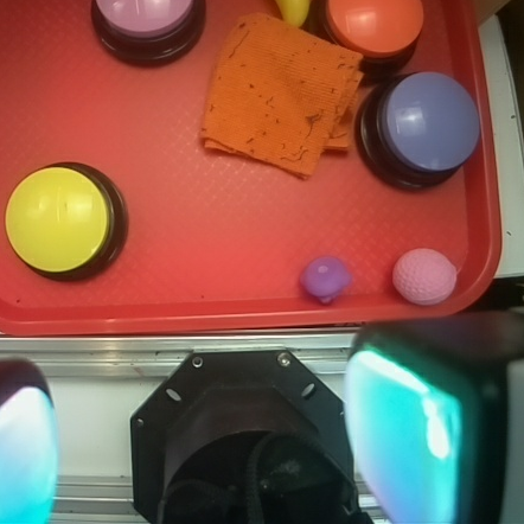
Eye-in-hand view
[request] What distance separates the orange button at <375, 8> from the pink dimpled ball at <426, 275>?
[reply] 0.191 m
[request] What distance separates the purple button at <428, 122> from the tiny lumpy lavender toy at <327, 275>?
[reply] 0.128 m
[request] What distance separates the yellow button at <57, 217> from the orange cloth at <281, 91>?
[reply] 0.177 m
[request] Guess how far the purple button at <428, 122> is from the lens.
[reply] 0.264 m
[request] Does a 0.05 m opening suffice to grasp the tiny lumpy lavender toy across its width?
[reply] yes
[request] How far is the orange button at <375, 8> from where the picture was taken?
[reply] 0.266 m
